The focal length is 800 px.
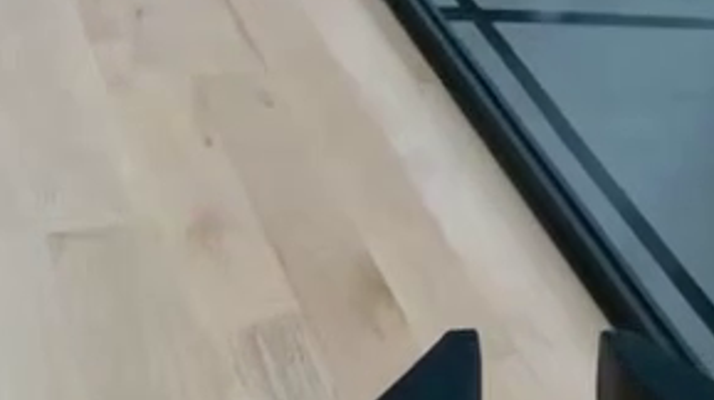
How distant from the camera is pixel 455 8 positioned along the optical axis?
7.779 ft

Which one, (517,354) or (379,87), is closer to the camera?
(517,354)

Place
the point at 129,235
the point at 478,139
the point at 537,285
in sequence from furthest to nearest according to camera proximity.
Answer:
the point at 478,139 → the point at 537,285 → the point at 129,235

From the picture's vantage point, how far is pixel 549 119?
2.097m

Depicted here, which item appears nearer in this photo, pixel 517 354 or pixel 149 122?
pixel 517 354

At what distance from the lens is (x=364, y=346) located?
36.1cm

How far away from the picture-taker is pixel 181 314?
0.349 meters

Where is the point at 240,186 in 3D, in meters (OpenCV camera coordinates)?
(-0.056, -0.007, 0.410)

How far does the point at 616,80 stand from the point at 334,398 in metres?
2.217

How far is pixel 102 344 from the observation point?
1.082ft

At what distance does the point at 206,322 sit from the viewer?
13.74 inches

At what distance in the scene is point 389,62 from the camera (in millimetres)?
526

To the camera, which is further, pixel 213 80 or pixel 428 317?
pixel 213 80

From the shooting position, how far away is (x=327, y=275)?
0.385 meters

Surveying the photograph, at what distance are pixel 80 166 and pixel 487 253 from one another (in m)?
0.206

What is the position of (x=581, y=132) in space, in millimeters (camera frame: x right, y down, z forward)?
(610, -184, 2096)

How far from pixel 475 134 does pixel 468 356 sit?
412 mm

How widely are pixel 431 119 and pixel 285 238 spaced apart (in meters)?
0.145

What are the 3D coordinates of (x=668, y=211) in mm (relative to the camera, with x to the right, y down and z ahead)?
(802, 28, 1961)

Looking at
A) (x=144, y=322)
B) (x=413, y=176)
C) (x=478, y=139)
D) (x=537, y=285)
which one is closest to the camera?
(x=144, y=322)

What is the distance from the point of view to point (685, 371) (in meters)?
0.086

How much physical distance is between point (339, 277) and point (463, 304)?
6.3cm

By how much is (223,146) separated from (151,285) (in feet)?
0.322
